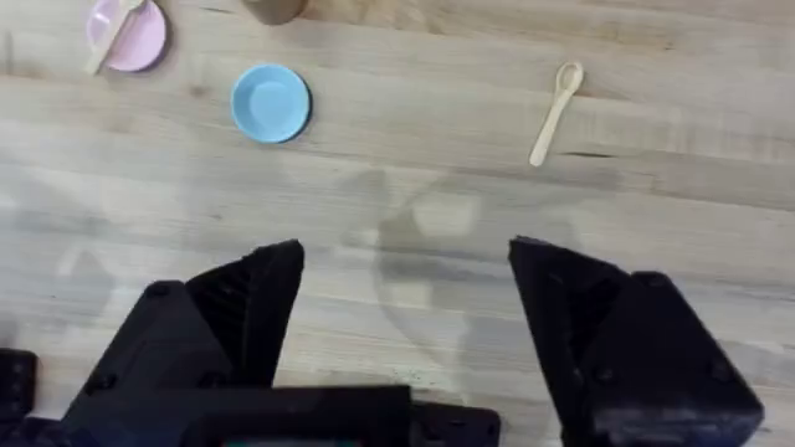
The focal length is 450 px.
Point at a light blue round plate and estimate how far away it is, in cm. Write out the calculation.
Pixel: (271, 103)
Opposite edges: (232, 103), (309, 103)
Apparent size = 309 - 232 = 77 px
Physical size: about 7.8 cm
Distance from the camera = focal length * physical size / apparent size = 450 * 7.8 / 77 = 45.6 cm
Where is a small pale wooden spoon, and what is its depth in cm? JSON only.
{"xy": [106, 45], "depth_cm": 45.9}
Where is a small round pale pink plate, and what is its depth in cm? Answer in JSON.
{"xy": [139, 45], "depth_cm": 46.0}
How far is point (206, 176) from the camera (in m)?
0.472
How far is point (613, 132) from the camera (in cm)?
46.2
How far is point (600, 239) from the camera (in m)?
0.468
